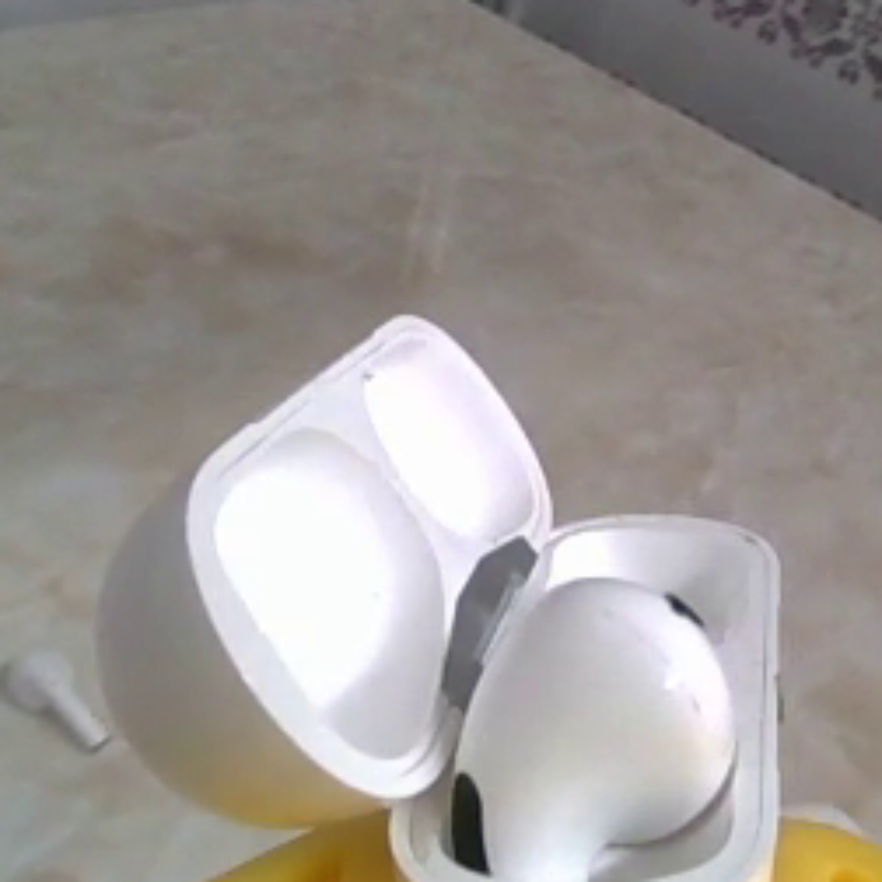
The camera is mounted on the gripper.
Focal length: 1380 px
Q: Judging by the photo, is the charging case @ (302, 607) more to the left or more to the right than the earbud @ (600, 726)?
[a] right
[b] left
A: b
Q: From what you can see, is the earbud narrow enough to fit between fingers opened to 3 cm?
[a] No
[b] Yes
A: b
